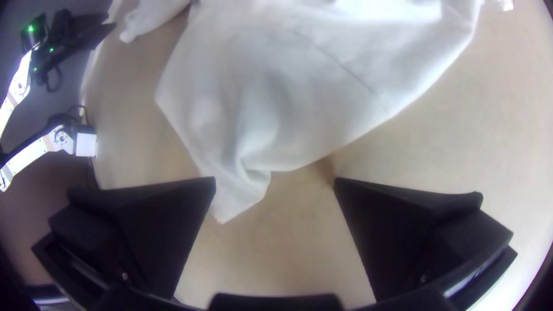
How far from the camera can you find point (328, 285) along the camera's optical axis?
0.109 m

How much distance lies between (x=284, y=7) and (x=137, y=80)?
8.93 inches

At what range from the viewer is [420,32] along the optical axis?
95 millimetres

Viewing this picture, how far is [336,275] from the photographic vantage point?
0.108 meters

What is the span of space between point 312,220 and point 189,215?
0.078 m

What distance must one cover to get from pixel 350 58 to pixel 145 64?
0.854 ft

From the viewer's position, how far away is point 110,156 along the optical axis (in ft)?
0.869

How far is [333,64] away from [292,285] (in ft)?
0.547

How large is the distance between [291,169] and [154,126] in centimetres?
16.8

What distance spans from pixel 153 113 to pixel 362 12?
231 millimetres

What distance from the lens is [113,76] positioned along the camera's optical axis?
0.289 m

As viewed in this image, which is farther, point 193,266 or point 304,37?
point 193,266

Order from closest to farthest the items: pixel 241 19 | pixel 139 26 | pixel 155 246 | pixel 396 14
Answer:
1. pixel 155 246
2. pixel 396 14
3. pixel 241 19
4. pixel 139 26

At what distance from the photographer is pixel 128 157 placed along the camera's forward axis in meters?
0.225

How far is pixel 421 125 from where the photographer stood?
0.313ft

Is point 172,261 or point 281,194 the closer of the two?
point 172,261

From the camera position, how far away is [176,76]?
17.3 centimetres

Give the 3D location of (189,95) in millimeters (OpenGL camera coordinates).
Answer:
(-75, 31, -156)

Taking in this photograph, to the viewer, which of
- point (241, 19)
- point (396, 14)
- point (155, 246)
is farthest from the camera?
point (241, 19)

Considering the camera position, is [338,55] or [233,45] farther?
[233,45]

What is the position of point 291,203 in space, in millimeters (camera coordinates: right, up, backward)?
(9, -47, -126)

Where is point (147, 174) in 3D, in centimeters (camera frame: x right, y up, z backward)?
(-15.8, -5.1, -19.9)

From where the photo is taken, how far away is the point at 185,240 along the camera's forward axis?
0.073m
